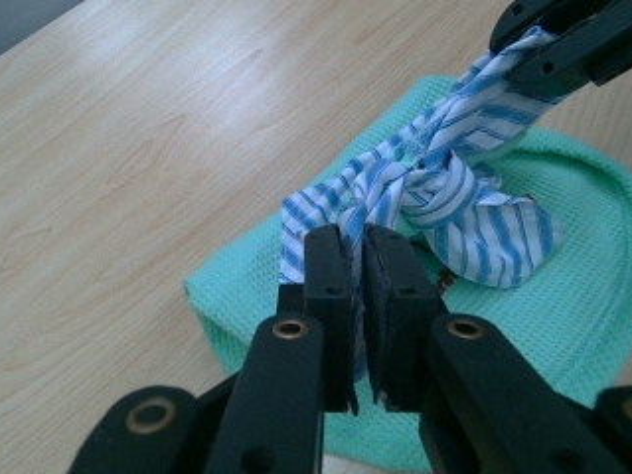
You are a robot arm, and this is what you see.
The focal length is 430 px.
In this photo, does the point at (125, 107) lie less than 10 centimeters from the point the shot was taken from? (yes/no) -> no
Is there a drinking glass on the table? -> No, there is no drinking glass in view.
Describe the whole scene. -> Two black grippers are holding a twisted and knotted blue-and-white striped cloth. Beneath it is a teal textured fabric item lying on a light wood-grain surface.
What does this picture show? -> It shows black robotic grippers handling a knotted striped cloth over a teal fabric item on a light wood-grain surface.
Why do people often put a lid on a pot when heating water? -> A lid keeps heat in, so the water boils sooner.
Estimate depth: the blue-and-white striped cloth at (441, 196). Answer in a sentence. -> From the look of it, the blue-and-white striped cloth at (441, 196) is 12.0 centimeters from the camera.
